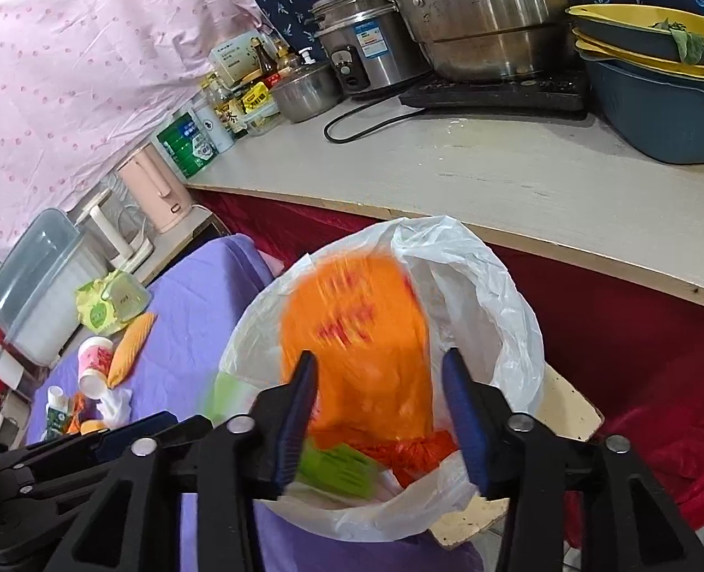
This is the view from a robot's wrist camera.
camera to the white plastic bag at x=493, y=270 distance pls 22.4 centimetres.
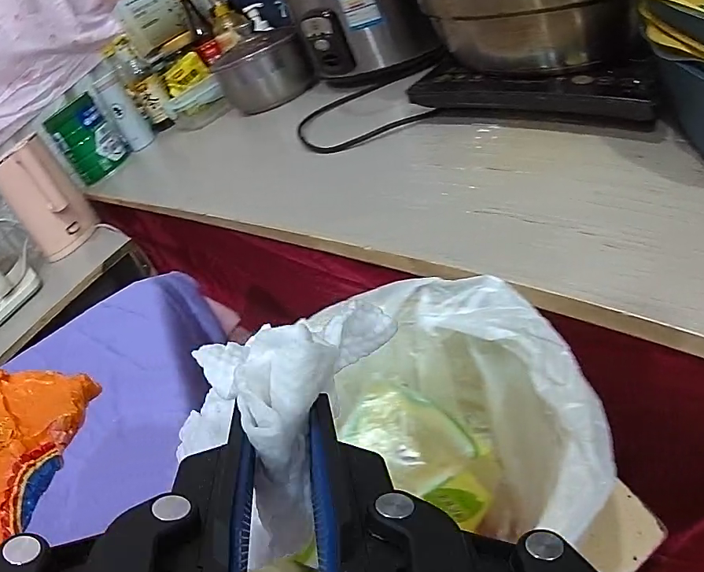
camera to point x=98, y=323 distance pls 54.4 centimetres.
